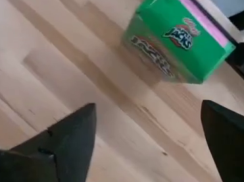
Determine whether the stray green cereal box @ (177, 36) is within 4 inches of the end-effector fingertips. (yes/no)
Yes.
